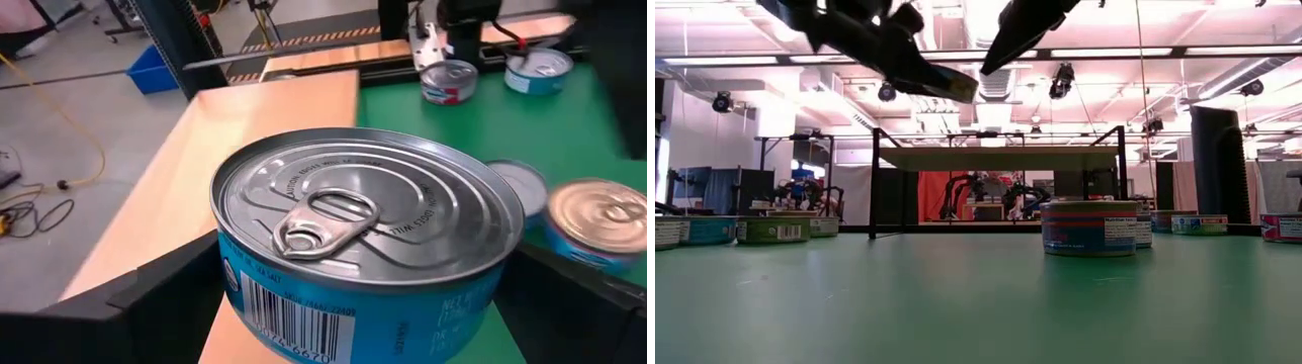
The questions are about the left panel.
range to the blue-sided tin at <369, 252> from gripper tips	3.9 cm
